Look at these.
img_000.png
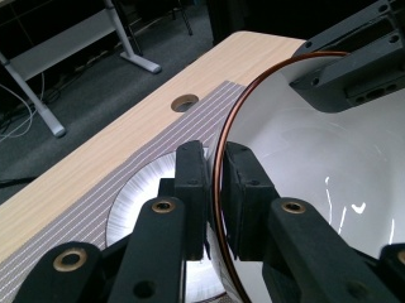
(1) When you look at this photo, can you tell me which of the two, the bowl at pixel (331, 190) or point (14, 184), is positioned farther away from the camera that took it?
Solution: Point (14, 184).
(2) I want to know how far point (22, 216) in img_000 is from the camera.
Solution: 0.374 m.
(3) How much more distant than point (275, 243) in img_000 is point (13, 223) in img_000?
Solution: 0.307 m.
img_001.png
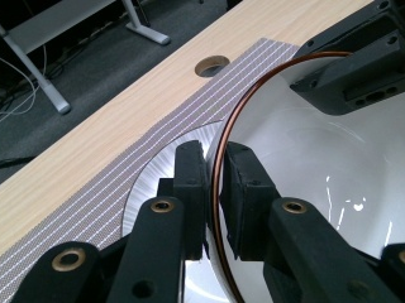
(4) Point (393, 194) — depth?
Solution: 0.128 m.
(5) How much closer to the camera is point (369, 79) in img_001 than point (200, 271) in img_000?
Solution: 0.165 m.
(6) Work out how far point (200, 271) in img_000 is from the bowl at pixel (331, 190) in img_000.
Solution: 0.173 m.
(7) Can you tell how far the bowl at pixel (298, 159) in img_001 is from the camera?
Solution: 0.141 m.
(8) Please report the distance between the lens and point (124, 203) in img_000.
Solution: 0.320 m.
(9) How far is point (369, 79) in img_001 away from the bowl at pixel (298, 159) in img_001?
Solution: 0.052 m.
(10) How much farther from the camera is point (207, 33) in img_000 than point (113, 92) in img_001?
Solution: 0.570 m.
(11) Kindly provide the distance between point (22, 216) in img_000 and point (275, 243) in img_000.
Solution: 0.419 m.
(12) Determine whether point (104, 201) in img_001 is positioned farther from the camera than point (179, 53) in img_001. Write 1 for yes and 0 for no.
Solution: 0
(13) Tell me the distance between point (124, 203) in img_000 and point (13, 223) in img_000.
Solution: 0.186 m.
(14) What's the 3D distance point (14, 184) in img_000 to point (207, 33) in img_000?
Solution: 1.662 m.
